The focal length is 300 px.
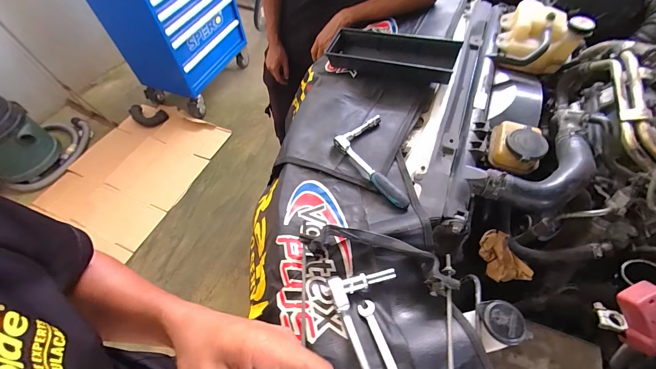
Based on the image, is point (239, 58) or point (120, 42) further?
point (239, 58)

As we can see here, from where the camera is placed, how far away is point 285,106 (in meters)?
1.176

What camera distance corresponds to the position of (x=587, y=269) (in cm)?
54.8

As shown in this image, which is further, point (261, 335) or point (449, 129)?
point (449, 129)

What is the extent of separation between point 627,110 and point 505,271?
0.343 metres

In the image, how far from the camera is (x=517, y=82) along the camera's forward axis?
68.4 cm

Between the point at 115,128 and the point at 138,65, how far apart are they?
1.356ft

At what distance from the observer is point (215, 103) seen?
1881mm

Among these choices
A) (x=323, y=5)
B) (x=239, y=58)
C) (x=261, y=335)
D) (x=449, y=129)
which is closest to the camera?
(x=261, y=335)

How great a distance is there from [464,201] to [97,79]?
6.895ft

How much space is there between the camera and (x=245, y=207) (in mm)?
1619

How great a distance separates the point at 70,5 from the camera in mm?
1246

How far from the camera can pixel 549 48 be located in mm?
688

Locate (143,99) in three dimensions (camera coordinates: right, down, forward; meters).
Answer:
(-1.074, -0.493, 1.758)

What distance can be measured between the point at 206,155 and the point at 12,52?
896 mm

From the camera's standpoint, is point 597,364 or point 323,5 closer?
point 597,364

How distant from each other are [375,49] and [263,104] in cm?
134.8

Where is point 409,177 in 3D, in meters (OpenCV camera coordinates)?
(0.141, -0.013, 0.527)

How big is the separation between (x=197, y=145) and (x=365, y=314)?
164.3cm

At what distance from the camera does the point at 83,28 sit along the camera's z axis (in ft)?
4.484

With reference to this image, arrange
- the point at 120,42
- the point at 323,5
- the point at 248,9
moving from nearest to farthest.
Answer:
1. the point at 323,5
2. the point at 120,42
3. the point at 248,9

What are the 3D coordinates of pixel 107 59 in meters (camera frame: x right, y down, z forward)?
(-1.211, -0.688, 1.660)

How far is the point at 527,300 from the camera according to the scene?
1.900 feet
